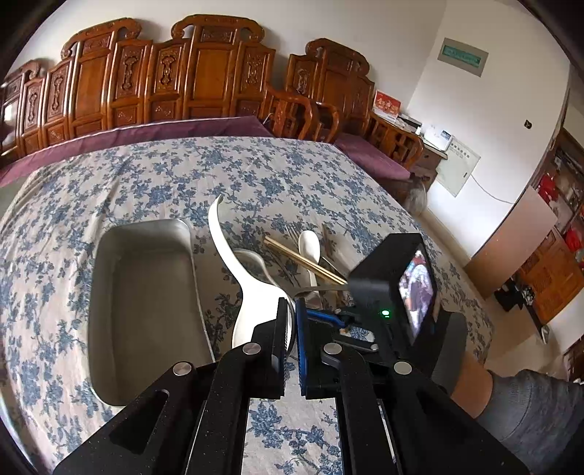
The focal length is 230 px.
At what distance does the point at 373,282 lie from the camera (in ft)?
0.388

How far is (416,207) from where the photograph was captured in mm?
1677

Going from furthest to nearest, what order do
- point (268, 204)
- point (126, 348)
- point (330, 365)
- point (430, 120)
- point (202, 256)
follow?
point (430, 120), point (268, 204), point (202, 256), point (126, 348), point (330, 365)

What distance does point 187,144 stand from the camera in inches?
20.12

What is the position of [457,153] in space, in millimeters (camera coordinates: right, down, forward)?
(1333, -765, 1323)

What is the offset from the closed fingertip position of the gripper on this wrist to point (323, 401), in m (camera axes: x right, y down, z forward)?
(0.035, 0.131, 0.071)

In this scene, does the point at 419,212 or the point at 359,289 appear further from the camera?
the point at 419,212

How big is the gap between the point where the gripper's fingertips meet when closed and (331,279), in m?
0.194

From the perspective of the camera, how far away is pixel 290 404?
19.3cm

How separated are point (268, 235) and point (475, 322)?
471 mm

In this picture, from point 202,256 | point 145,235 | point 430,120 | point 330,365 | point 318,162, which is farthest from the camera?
point 430,120

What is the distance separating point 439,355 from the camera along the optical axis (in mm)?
112

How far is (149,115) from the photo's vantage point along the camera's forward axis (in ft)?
2.804

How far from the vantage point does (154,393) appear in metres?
0.051

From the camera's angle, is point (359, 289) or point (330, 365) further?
point (359, 289)

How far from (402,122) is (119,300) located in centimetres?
202.1

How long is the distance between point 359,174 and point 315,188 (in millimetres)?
230

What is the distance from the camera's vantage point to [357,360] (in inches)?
2.83

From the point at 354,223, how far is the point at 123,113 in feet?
4.118

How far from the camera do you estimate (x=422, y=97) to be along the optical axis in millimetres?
1428

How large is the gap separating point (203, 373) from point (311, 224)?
13.80 inches

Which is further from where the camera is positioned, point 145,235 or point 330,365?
point 145,235

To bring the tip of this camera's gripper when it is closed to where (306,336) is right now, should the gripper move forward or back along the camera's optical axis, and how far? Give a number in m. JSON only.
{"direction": "back", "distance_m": 0.045}

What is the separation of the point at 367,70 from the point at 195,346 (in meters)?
1.831

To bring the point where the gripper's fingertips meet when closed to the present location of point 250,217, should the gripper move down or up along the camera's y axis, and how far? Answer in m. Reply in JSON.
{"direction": "up", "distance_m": 0.088}

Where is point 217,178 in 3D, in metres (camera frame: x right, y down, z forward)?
(-0.154, -0.145, 0.432)

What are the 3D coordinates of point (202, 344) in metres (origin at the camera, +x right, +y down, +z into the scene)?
(-0.097, 0.103, 0.214)
